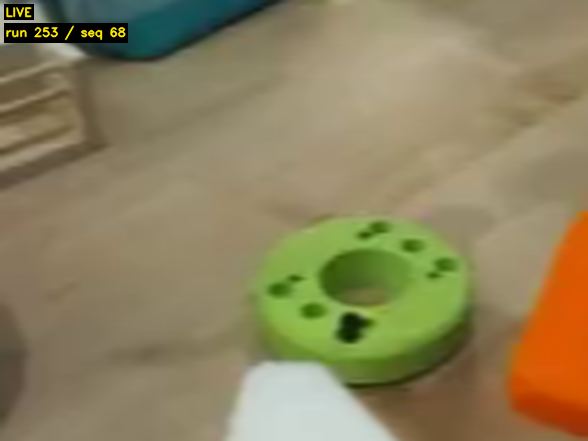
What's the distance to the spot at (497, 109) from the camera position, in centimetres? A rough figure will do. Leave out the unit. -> 56
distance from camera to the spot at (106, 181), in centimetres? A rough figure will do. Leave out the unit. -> 52
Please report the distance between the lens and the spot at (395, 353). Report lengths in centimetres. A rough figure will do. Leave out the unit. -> 38
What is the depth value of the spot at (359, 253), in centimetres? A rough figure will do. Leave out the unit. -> 43
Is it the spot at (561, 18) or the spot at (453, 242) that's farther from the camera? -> spot at (561, 18)
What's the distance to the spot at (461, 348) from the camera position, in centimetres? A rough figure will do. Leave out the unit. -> 41
